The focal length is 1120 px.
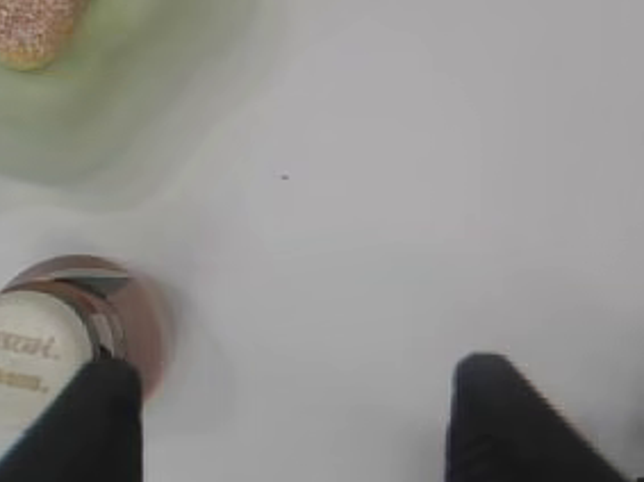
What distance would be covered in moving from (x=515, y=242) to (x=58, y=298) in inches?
8.65

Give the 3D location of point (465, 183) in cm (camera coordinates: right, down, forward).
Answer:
(5.6, -2.3, 44.2)

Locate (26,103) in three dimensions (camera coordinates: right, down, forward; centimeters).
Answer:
(-11.2, -5.2, 41.8)

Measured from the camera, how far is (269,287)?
1.422 feet

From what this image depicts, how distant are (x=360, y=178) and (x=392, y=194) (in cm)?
1.4

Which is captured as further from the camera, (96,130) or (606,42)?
(606,42)

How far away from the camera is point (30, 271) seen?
343mm

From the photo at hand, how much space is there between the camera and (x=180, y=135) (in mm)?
434

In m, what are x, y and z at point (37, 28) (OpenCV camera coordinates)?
(-0.101, -0.075, 0.388)

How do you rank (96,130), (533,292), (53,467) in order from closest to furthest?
(53,467)
(96,130)
(533,292)

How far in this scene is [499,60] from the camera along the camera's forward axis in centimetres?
44.6

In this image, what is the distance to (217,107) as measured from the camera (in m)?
0.436

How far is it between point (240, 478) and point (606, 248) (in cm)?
16.6

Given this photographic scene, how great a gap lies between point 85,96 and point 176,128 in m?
0.038

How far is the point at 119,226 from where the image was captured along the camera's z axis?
431 millimetres

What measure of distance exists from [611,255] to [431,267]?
0.231 feet

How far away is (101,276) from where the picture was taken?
339 millimetres

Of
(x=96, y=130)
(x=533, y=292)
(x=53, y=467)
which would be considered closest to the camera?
(x=53, y=467)

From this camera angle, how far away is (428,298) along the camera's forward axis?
0.438 meters

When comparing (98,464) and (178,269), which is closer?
(98,464)

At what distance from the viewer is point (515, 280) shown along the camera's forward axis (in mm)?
441

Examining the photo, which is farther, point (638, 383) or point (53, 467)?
point (638, 383)

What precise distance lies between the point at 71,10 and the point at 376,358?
0.570 feet
